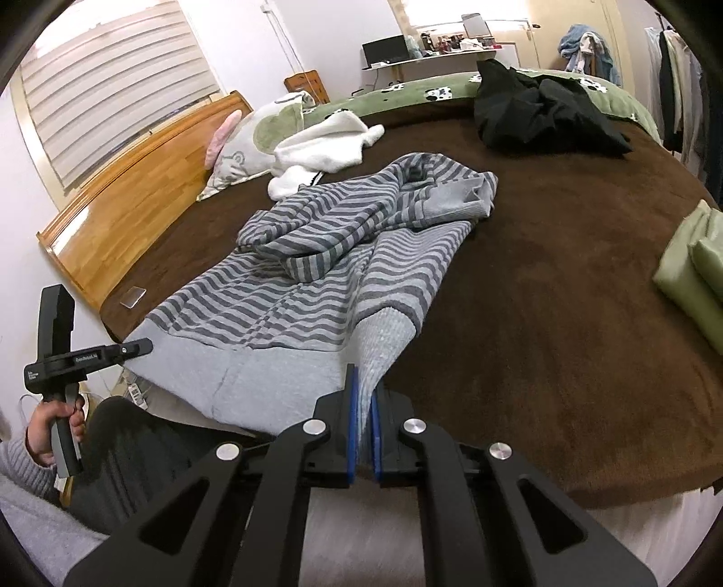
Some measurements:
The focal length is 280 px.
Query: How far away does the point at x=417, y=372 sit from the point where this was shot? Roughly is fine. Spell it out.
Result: twenty-three centimetres
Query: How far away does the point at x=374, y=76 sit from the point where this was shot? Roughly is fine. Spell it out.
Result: one hundred seventy-four centimetres
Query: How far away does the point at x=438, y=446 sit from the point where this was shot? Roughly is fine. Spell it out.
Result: seven centimetres
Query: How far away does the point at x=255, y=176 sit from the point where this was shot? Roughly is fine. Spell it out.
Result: one hundred one centimetres
